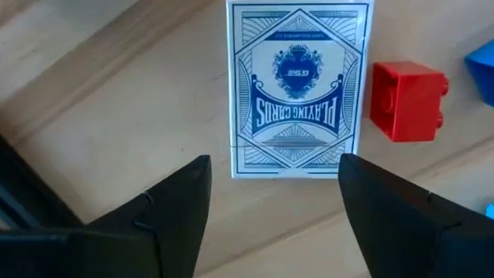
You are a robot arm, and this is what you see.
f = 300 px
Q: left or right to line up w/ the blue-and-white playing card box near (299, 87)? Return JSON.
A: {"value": "right"}
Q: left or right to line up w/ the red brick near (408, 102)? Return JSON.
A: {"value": "right"}
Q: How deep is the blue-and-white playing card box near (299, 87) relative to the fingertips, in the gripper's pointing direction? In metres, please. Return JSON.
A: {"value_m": 0.043}
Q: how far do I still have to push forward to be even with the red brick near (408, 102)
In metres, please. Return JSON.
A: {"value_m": 0.030}
